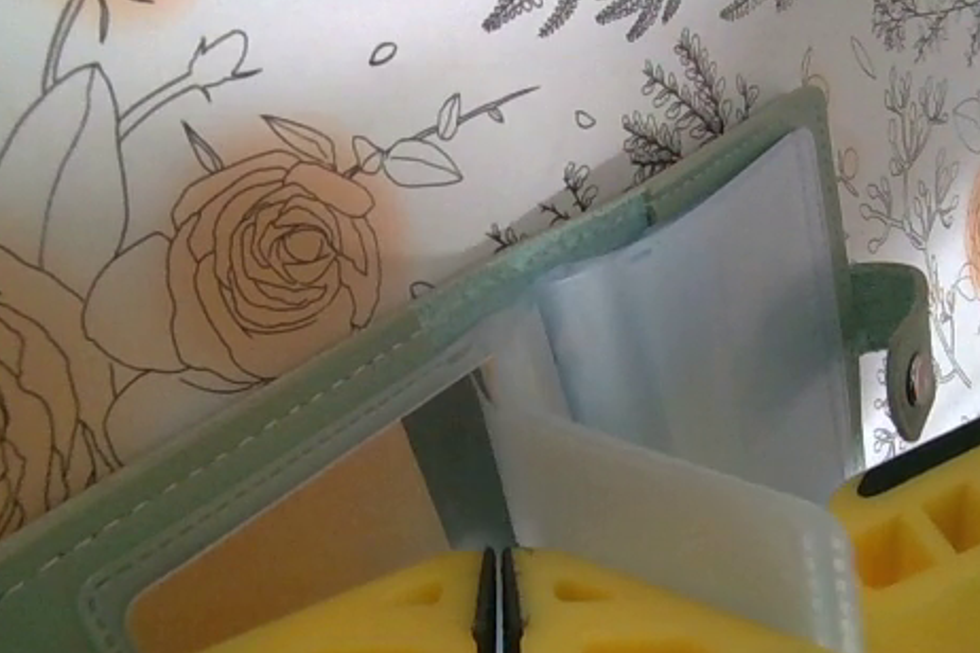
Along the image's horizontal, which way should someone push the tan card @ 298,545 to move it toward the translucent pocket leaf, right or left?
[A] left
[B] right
B
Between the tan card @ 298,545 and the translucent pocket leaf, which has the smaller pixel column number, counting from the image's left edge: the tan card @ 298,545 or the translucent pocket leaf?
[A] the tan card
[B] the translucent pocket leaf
A
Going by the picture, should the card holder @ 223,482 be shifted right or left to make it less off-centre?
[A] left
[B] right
B
